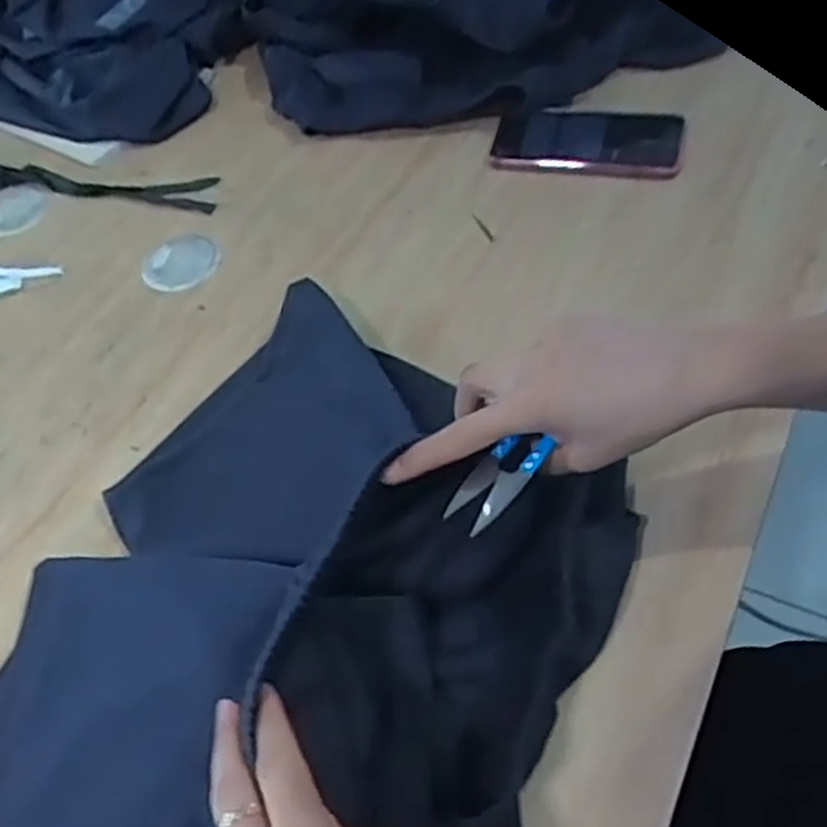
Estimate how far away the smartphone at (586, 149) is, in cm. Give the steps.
Edge pixels: (493, 140), (682, 147)
Physical span across the view ≈ 16.5 cm
Apparent span = √((682 − 493)² + (147 − 140)²) = 189 px
Focal length ≈ 850 px
Distance from the camera = focal length × physical span ÷ apparent span = 850 × 16.5 ÷ 189 = 74.2 cm
